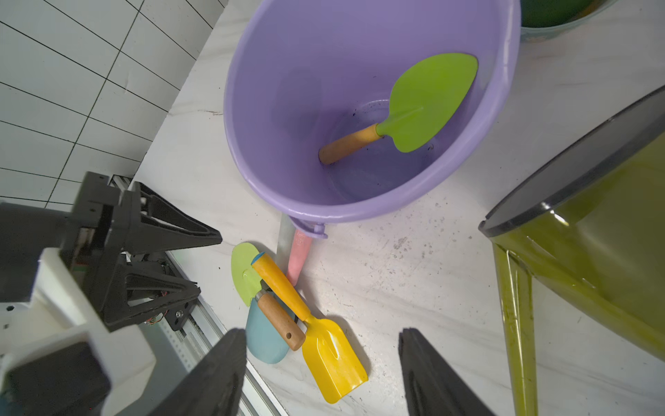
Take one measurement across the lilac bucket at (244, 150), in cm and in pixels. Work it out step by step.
True span ~ 19.4 cm
Opposite edges: (224, 119), (495, 119)
Span in pixels = 495 - 224 = 271 px
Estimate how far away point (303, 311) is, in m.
0.313
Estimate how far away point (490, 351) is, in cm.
25.1
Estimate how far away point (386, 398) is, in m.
0.282
